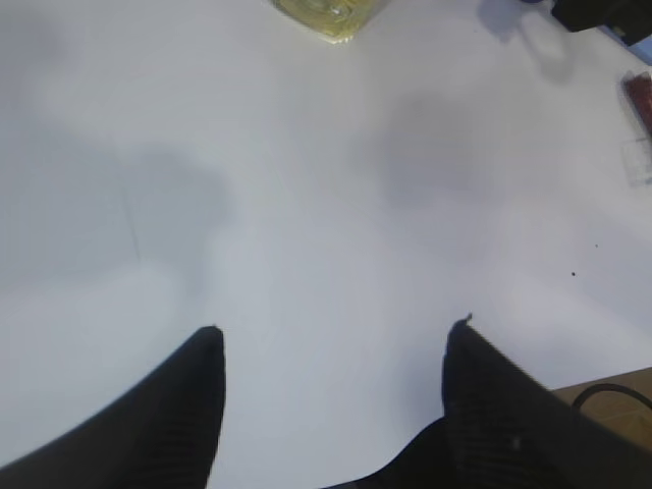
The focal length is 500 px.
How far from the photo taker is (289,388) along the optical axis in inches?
11.63

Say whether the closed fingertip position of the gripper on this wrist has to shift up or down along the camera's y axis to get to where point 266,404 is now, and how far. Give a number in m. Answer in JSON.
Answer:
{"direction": "down", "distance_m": 0.072}

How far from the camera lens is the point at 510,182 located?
319 millimetres

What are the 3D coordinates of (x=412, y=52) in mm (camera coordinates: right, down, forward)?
(53, -107, 309)

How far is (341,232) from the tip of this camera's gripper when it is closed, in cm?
18.3

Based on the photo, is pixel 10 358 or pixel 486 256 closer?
pixel 10 358

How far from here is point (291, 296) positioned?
0.296m

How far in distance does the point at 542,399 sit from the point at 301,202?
0.729 feet

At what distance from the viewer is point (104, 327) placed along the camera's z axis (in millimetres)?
278

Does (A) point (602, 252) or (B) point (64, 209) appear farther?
(A) point (602, 252)

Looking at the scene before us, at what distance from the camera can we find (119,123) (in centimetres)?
28.0

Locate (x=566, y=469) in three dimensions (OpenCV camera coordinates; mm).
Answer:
(31, 31, 65)

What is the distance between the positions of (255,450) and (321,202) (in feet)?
0.491

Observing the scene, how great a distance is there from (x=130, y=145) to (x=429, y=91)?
0.179 meters

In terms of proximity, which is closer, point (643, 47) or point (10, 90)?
point (10, 90)

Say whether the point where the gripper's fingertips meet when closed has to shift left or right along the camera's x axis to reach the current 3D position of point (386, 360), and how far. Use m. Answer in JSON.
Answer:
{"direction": "right", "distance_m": 0.035}

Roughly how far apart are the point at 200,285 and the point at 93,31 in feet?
0.498

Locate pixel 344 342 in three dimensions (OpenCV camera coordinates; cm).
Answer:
(1.1, 6.9, 30.1)

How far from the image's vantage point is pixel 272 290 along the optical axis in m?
0.294

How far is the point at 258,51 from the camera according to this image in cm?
29.3

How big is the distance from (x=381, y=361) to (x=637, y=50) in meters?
0.261

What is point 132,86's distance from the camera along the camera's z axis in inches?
11.05

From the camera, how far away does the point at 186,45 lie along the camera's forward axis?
0.286 meters

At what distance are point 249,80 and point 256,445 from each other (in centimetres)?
21.2

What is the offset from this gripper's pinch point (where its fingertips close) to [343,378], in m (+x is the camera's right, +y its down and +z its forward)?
(0.008, 0.059, 0.180)
